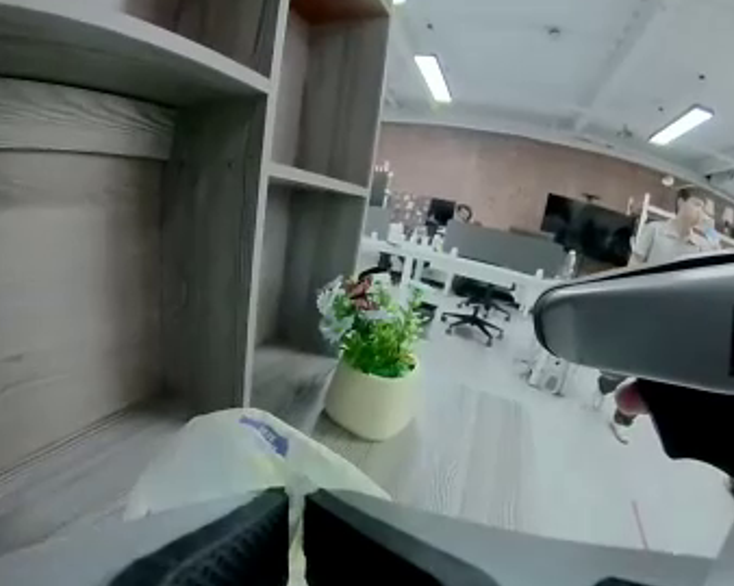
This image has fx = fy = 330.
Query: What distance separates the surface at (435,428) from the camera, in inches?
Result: 16.4 inches
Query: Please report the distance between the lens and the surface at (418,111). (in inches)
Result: 181.5 inches
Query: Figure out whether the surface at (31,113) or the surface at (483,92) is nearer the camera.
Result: The surface at (31,113)
